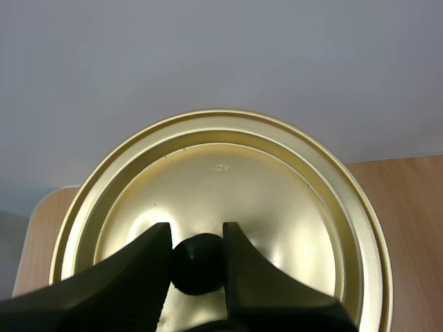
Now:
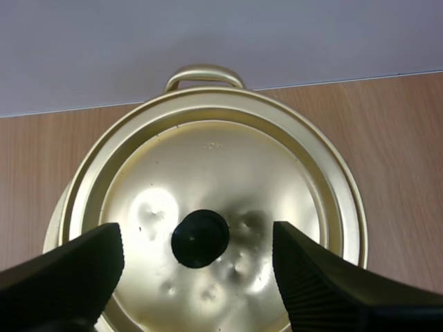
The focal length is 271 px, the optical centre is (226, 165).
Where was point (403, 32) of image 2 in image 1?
[349, 140]
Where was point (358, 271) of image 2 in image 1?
on the gripper
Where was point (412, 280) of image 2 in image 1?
hidden
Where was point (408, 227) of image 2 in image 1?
hidden
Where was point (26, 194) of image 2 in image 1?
hidden
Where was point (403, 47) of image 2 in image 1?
[354, 147]
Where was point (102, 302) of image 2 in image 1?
on the gripper
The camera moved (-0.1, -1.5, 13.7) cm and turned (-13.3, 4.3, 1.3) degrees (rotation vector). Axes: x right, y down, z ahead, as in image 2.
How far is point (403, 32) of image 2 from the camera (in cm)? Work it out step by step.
In image 1: (349, 140)
Lens distortion: small
Corrected for the turn = (349, 140) rotated by (13.3, -4.3, -1.3) degrees = (329, 73)
Shift in x = 329 - 403 = -74 px
Pixels from centre = 329 - 226 = 103 px
Depth = (focal length * move right - pixels from centre * move ahead) / shift = (271 * (-0.1) - 103 * 13.7) / (-74) = (-27.1 - 1411.1) / (-74) = -1438.2 / (-74) = 19.4 cm
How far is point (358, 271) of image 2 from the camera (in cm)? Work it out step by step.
In image 1: it moves with the camera, so can't triangulate
Depth by eye: about 7.1 cm
